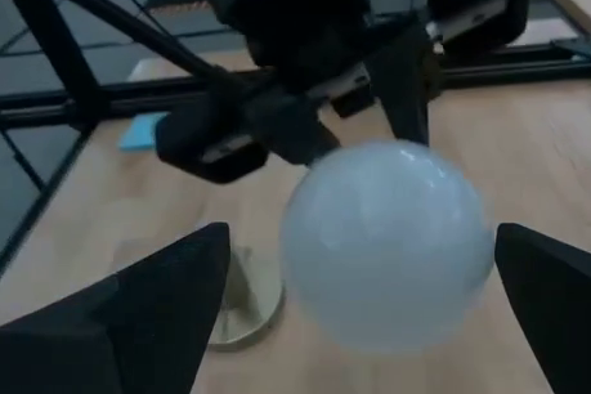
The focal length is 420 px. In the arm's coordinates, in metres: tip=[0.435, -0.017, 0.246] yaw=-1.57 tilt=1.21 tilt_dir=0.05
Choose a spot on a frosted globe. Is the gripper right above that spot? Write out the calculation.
Frosted globe: pixel (384, 245)
Where the gripper would land: (363, 237)
Offset right in the picture ≈ 0.005 m
Offset up in the picture ≈ -0.008 m
Picture right, in the arm's axes = (cos(yaw), sin(yaw)) = (cos(-1.57), sin(-1.57)) = (0.001, -1.000)
Picture up, in the arm's axes = (-sin(yaw), cos(yaw)) = (1.000, 0.001)
Move = offset right × picture right + offset up × picture up = 0.005 × (0.001, -1.000) + (-0.008) × (1.000, 0.001) = (-0.008, -0.005) m
Goal = tip + move = (0.435, -0.017) + (-0.008, -0.005) = (0.427, -0.022) m
Length of the move = √((-0.008)² + (-0.005)²) = 0.009 m
Lined up (within 0.02 m)? 0.009 < 0.02, so yes
